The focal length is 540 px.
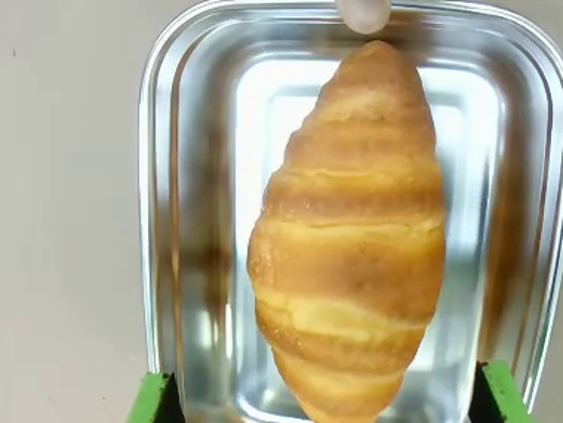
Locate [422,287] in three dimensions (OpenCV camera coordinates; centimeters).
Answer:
(4.5, 2.4, 16.6)

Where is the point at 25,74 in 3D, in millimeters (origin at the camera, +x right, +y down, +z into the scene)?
(-118, -64, 223)

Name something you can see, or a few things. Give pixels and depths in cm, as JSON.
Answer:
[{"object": "bread", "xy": [350, 239], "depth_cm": 16.3}, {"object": "container", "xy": [168, 313], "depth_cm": 17.8}]

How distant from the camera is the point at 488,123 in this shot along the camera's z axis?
0.605 ft

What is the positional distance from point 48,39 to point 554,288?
22.4cm

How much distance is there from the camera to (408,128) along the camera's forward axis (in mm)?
167

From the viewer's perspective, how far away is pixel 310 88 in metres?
0.20

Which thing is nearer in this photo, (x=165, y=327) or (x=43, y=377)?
(x=165, y=327)

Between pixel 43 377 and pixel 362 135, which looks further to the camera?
pixel 43 377

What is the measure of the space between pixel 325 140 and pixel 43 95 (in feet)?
0.45

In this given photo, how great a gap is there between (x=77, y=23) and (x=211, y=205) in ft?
0.33

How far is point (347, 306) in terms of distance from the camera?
16.4 centimetres

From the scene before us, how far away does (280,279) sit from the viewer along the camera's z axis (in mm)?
173

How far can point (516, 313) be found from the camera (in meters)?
0.16

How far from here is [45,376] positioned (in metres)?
0.26

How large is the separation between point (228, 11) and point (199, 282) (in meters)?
0.10

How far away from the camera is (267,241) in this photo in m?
0.17

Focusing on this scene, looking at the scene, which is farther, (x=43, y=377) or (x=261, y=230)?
(x=43, y=377)
